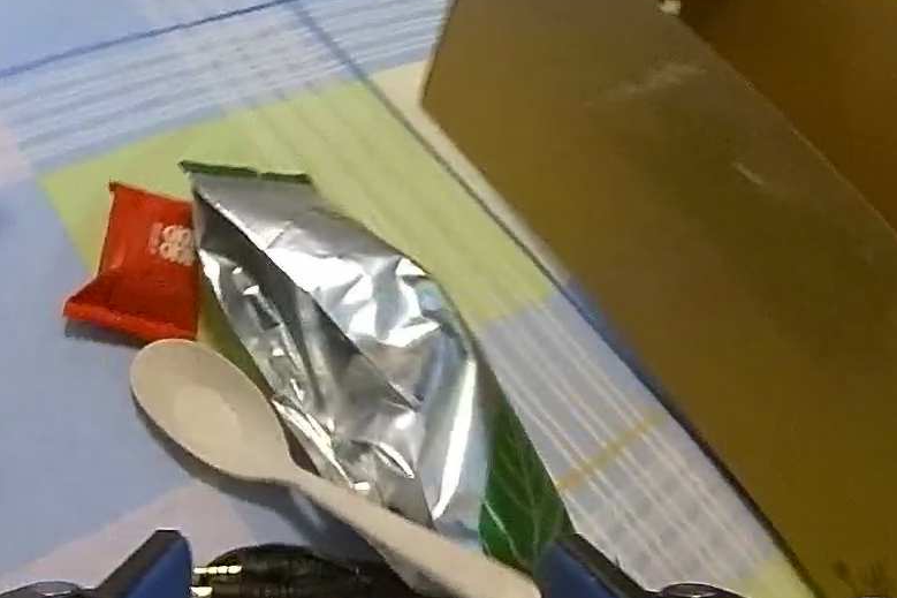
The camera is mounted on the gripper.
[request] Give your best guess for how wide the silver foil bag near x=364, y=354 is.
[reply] 6.3 centimetres
